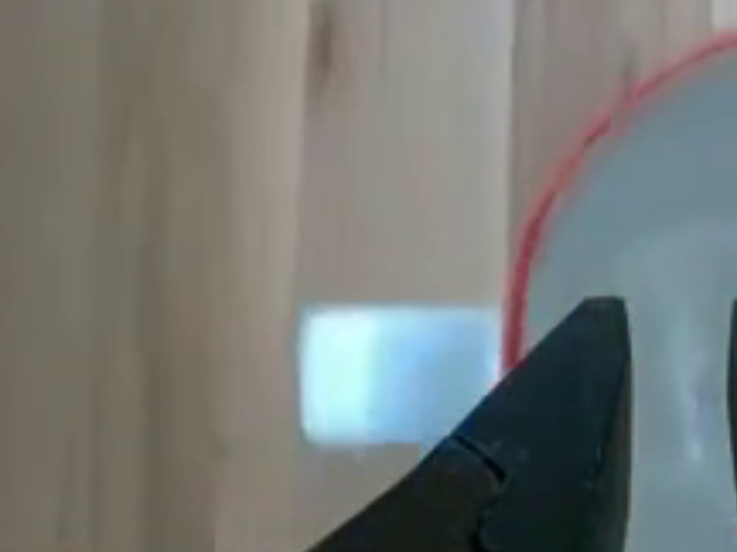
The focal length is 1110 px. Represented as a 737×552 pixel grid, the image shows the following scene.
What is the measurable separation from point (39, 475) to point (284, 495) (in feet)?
0.16

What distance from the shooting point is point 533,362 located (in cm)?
8.9

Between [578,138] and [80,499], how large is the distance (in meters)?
0.12

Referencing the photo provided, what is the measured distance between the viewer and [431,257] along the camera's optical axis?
0.768 feet

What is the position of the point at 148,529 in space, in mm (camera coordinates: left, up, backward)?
(42, -49, -237)

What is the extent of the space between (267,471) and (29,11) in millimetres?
110

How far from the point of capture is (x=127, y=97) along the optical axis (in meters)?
0.24

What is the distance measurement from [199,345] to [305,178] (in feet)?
0.13

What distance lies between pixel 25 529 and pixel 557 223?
0.499ft

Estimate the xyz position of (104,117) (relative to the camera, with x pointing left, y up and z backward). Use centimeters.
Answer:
(5.4, 3.4, -24.6)

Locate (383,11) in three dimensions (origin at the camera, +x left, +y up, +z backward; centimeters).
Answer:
(-0.4, 5.7, -24.0)

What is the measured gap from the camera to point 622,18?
23.3 centimetres

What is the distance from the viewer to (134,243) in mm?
242

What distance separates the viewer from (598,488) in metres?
0.07

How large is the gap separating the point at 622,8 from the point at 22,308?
0.459 ft

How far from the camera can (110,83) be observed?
9.70 inches

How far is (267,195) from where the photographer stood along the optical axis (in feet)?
0.79

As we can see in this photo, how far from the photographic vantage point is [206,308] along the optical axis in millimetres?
239
